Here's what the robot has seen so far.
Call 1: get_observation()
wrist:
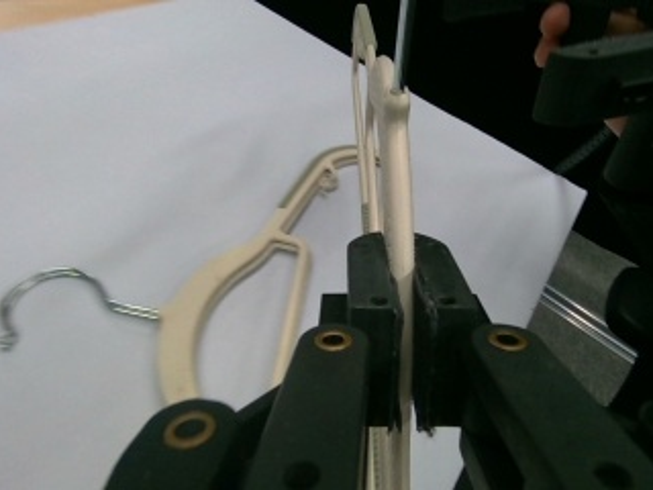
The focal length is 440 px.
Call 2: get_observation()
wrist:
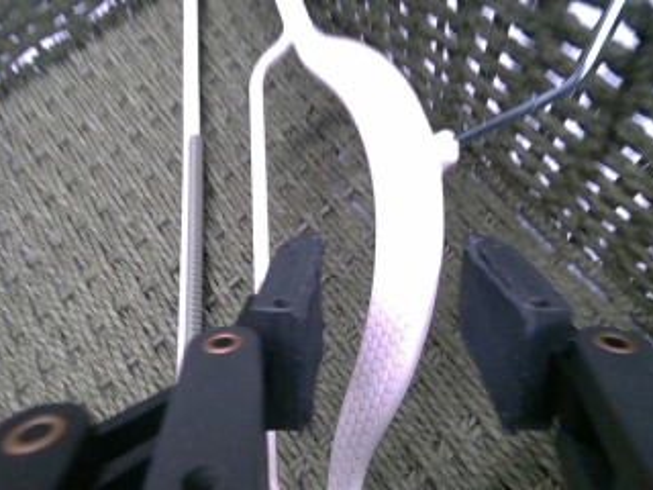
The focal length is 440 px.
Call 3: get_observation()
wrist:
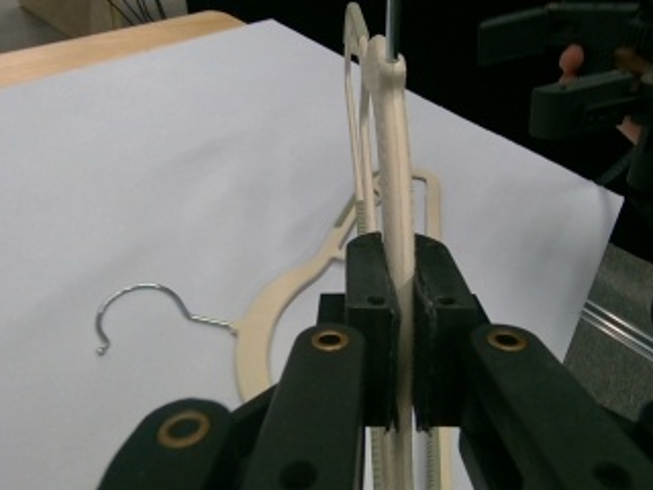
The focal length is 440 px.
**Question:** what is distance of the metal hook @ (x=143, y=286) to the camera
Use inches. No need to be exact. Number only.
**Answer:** 11

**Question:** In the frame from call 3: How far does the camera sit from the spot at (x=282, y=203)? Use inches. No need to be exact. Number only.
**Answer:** 14

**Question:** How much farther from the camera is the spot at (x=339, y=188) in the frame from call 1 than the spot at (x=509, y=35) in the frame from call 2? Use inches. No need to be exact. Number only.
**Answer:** 10

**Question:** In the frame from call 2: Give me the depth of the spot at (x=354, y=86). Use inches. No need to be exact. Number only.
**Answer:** 5

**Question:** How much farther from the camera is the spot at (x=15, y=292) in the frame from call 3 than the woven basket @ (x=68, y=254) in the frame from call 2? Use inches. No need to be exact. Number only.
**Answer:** 2

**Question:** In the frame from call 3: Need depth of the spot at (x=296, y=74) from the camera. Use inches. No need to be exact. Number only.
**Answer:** 20

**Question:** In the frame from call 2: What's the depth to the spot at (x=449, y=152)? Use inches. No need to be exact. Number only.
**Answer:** 4

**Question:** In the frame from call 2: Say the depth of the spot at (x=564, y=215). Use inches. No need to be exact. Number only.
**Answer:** 6

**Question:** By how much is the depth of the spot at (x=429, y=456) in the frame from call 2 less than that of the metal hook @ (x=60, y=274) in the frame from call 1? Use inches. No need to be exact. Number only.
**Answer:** 4

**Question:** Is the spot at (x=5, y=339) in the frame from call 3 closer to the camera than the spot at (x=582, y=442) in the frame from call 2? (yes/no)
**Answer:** No.

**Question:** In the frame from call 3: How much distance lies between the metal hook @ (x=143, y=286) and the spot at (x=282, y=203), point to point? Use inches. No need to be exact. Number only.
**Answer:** 5

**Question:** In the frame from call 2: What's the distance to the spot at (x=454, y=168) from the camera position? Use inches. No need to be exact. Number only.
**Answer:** 8

